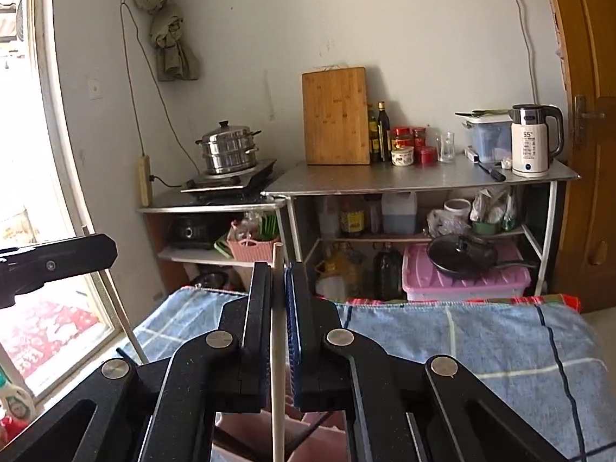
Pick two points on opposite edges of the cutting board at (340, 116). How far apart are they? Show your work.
Real size ≈ 29.9 cm
Opposite edges: (303, 118), (367, 115)
Apparent size = sqrt((367 - 303)^2 + (118 - 115)^2) = 64 px
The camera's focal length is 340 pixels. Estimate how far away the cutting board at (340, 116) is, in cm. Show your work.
Depth = focal length * real size / apparent size = 340 * 29.9 / 64 = 158.8 cm
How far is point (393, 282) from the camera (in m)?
1.488
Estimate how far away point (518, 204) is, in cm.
120.3
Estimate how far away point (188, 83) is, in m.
1.752
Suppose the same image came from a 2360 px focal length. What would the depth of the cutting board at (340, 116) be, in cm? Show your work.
Depth = focal length * real size / apparent size = 2360 * 29.9 / 64 = 1102.6 cm
